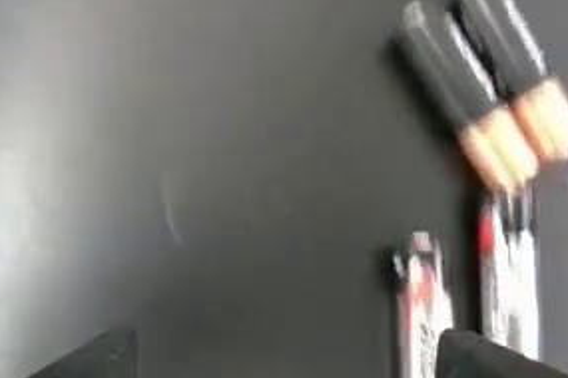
Question: Compute the real length of the copper-topped battery seen at column 445, row 62. Measure in inches. Leave out the unit.
Answer: 2.3

